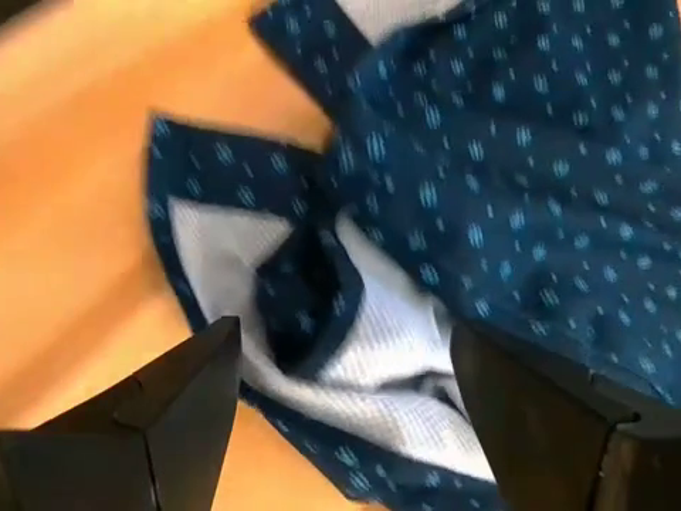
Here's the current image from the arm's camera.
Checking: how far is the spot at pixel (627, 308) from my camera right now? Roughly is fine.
Around 171 millimetres.
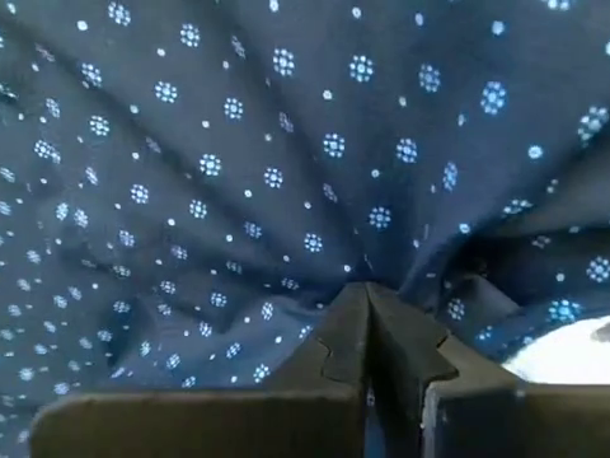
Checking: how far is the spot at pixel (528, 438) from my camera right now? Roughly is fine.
Around 35 millimetres.
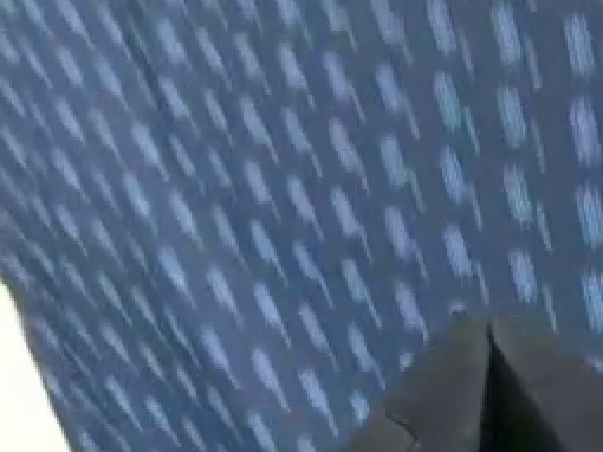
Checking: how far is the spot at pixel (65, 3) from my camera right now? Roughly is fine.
Around 249 millimetres.
